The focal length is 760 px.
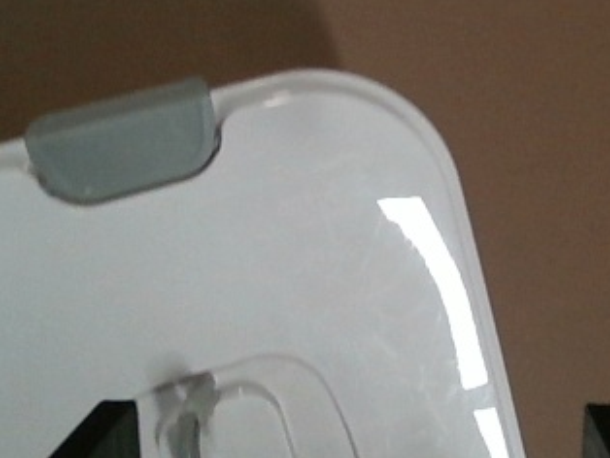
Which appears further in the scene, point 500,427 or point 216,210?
point 500,427

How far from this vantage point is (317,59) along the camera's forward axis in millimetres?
423

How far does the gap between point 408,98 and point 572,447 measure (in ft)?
0.857

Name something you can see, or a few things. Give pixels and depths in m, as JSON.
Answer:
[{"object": "lid", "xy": [16, 268], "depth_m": 0.278}]

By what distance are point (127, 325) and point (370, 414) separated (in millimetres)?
103

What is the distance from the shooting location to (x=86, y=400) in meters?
0.294

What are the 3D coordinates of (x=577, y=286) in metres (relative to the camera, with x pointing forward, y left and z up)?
(0.478, -0.178, -0.038)

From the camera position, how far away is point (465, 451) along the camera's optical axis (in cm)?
32.6

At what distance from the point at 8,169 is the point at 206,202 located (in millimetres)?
66

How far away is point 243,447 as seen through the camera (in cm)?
30.8

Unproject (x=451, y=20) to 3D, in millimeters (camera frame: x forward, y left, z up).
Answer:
(427, -86, 123)

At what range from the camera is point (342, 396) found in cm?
31.0

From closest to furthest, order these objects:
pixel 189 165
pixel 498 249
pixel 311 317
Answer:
1. pixel 189 165
2. pixel 311 317
3. pixel 498 249

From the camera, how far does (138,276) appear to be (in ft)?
0.933

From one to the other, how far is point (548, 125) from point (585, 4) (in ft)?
0.257

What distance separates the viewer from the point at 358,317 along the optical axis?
0.301m

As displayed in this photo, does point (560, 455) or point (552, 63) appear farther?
point (560, 455)

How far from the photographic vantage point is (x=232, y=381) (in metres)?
0.301
